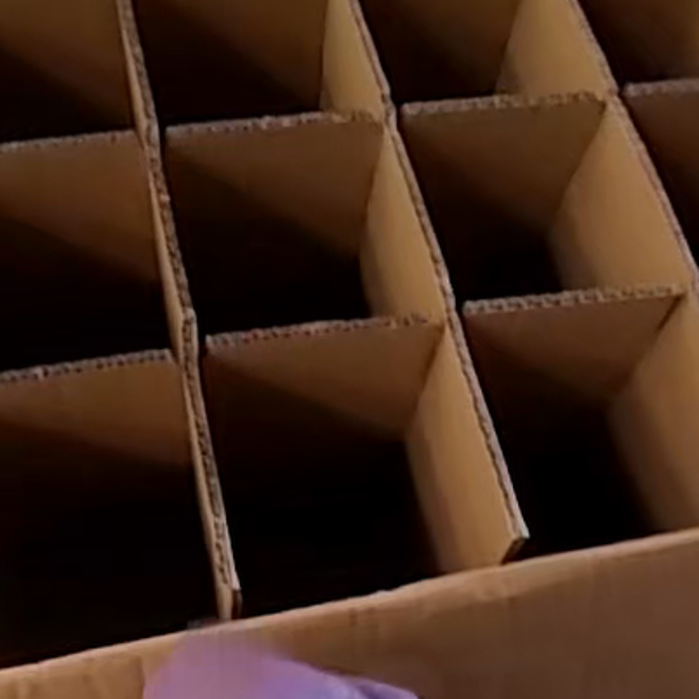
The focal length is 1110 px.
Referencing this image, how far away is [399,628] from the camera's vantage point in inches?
14.69

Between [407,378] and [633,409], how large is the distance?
0.120m

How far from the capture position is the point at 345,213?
52.3 cm

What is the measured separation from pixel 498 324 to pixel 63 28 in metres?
0.260

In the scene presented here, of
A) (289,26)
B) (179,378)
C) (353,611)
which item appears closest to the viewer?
(353,611)

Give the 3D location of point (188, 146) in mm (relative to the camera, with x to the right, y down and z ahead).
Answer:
(-68, -86, 468)

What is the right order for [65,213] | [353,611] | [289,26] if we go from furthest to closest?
[289,26] > [65,213] > [353,611]

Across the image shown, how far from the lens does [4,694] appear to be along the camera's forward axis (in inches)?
13.81

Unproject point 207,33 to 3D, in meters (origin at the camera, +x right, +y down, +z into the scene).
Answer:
(-0.071, -0.158, 0.554)

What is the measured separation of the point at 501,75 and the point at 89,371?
323 millimetres

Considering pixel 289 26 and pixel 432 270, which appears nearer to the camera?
pixel 432 270

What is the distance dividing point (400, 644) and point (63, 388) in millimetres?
153

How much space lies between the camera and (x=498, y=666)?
40.2cm

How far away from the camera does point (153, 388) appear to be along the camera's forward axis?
41.4 centimetres

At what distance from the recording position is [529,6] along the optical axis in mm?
562

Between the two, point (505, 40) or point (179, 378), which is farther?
point (505, 40)

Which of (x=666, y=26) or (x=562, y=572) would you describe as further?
(x=666, y=26)

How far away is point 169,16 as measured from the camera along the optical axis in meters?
0.538

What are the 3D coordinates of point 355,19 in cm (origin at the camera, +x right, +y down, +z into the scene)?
(0.3, -14.8, 50.2)

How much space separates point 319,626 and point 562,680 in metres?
0.110

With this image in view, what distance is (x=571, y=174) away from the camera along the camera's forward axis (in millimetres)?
548

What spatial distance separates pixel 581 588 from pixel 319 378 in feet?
0.415

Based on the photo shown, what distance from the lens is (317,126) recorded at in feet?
1.558
